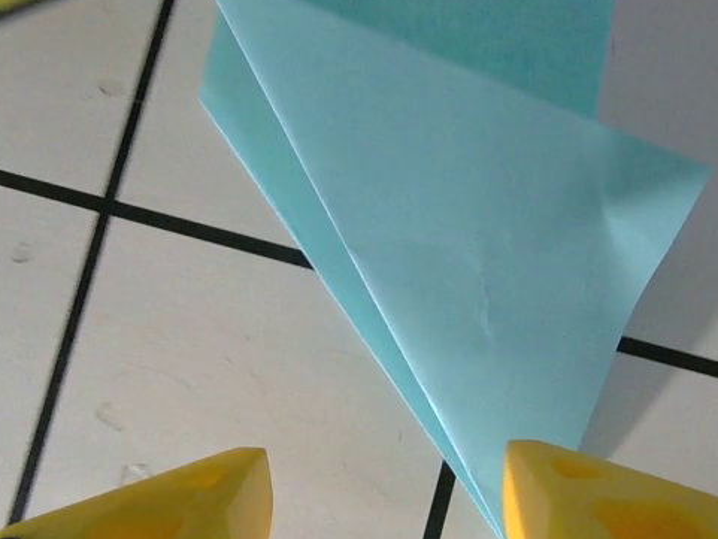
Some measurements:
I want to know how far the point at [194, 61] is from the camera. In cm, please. 15.1 centimeters
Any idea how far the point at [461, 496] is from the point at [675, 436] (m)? 0.052 meters
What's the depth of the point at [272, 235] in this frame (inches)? 5.8 inches
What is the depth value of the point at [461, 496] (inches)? 5.5 inches
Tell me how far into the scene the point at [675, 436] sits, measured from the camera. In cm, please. 13.7 centimeters
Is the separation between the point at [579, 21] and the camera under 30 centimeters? Yes
